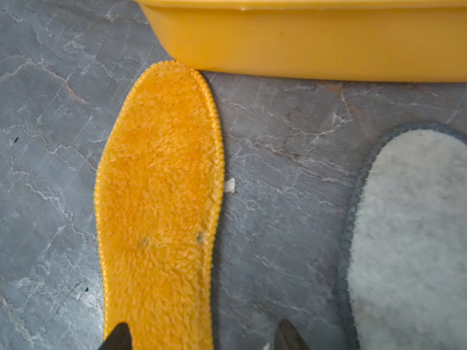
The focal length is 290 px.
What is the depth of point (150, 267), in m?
0.155
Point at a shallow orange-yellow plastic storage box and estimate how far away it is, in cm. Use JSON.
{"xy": [332, 25], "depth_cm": 12.3}
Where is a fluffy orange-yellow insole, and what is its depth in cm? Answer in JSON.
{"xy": [159, 177], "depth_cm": 17.2}
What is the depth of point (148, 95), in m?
0.194
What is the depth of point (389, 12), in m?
0.111
